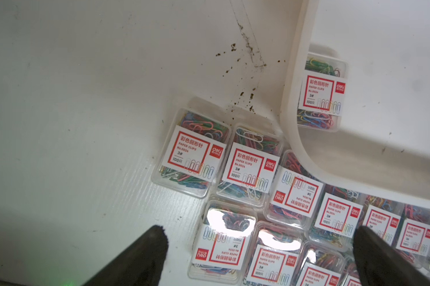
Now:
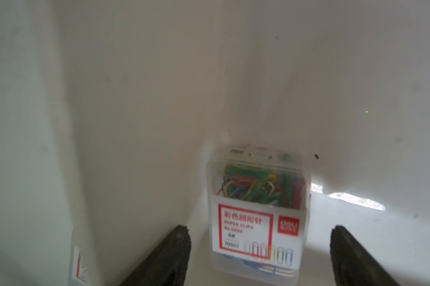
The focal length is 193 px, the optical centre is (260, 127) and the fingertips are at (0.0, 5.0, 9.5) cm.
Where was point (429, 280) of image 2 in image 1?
[385, 142]
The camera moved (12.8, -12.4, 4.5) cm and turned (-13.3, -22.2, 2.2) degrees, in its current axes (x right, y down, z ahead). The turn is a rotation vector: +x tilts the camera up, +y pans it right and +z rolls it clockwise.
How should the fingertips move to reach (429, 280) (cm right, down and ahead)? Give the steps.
Match in image 1: (385, 142)
Lens distortion: small
Without the rotation = (385, 142) rotated by (13.3, 22.2, -2.2) degrees = (541, 83)
Shift in y = 83 − 280 = -197 px
Pixels from centre = 83 − 127 = -44 px
Depth = (focal length × move down − pixels from centre × move ahead) / shift = (193 × (-12.4) − (-44) × 4.5) / (-197) = (-2393.2 − (-198)) / (-197) = -2195.2 / (-197) = 11.1 cm
Right of the camera ≈ 9.7 cm
Down from the camera ≈ 8.3 cm
From the fingertips = (right, down, depth) − fingertips = (9.7, 8.3, 11.1) − (0.0, 5.0, 9.5) = (9.7, 3.3, 1.6) cm
Between the fingers? no
